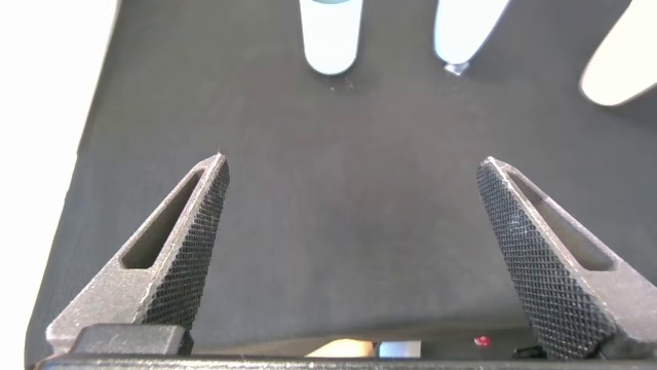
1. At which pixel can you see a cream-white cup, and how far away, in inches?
(622,67), 14.1 inches
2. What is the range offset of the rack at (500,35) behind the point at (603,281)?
I don't see any rack in this image.
